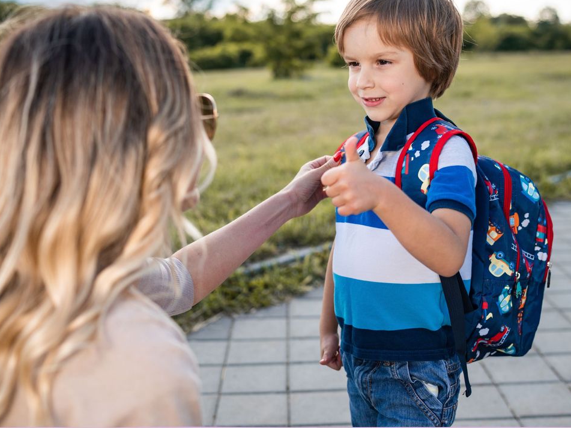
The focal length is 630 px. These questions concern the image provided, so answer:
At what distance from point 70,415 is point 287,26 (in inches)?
627

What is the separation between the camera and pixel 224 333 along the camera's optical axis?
3.31 m

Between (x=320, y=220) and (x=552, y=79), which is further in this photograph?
(x=552, y=79)

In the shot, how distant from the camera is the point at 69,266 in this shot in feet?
2.99

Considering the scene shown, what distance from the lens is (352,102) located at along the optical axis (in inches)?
440

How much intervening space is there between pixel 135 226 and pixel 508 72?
17.3 m

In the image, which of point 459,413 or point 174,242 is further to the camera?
point 174,242

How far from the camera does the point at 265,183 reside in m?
5.43

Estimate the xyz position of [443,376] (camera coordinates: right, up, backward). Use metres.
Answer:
(0.37, -0.38, -1.49)

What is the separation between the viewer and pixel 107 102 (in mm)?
939

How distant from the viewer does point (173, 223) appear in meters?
1.01

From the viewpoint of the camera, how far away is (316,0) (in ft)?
39.2

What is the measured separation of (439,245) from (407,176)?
22 centimetres

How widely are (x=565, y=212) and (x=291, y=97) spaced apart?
7.34 m

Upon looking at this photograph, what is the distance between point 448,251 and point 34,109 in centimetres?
81

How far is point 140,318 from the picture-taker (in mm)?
934

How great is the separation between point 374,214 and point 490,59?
21975 millimetres

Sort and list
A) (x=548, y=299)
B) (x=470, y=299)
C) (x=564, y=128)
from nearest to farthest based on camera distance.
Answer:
(x=470, y=299), (x=548, y=299), (x=564, y=128)

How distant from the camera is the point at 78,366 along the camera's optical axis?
90 centimetres

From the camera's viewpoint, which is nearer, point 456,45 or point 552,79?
point 456,45

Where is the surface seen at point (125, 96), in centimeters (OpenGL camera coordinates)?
(-24, 18, -96)

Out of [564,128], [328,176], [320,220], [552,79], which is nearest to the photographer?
[328,176]

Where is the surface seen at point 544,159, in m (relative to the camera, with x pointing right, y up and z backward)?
(2.78, 0.58, -6.77)
